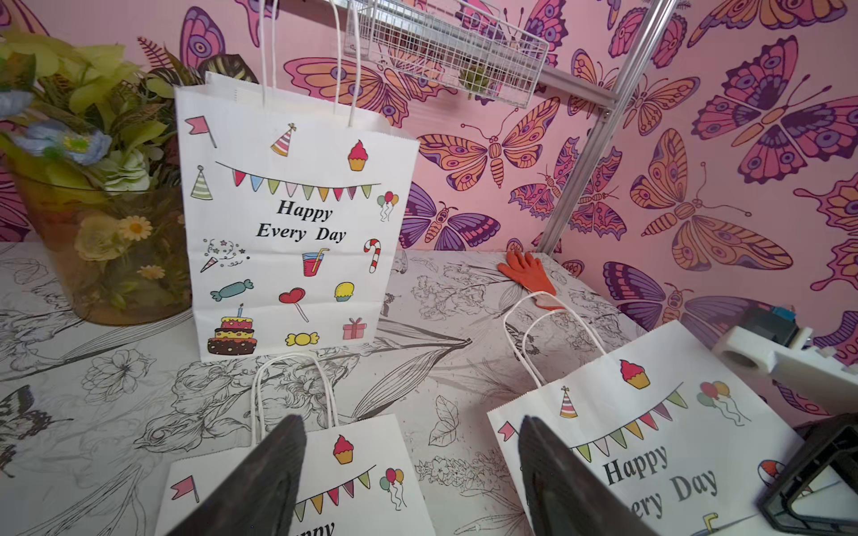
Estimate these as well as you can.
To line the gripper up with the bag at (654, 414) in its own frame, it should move 215 mm to the right and 147 mm down.
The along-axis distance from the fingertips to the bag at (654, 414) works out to 120 mm.
